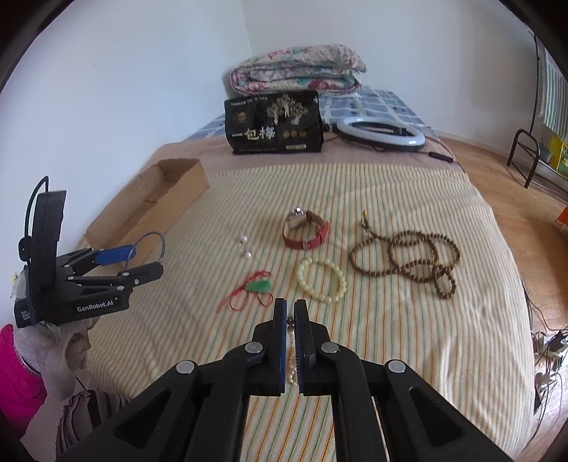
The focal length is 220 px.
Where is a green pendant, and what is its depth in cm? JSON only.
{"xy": [257, 286], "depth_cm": 25.7}
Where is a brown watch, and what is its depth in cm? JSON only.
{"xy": [296, 219], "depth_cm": 30.0}
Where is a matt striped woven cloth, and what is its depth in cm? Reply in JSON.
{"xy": [393, 323], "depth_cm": 20.2}
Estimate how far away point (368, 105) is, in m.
0.81
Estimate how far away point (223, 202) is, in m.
0.38
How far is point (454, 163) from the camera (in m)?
0.40
